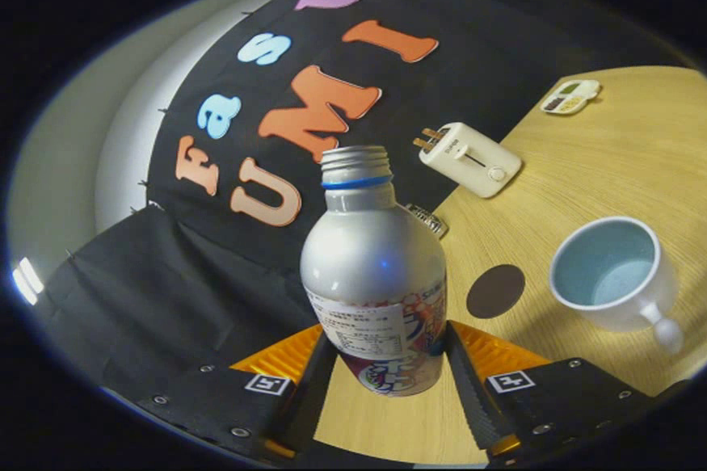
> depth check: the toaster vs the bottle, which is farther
toaster
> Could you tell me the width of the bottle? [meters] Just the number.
0.061
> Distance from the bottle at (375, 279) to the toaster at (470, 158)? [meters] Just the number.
0.400
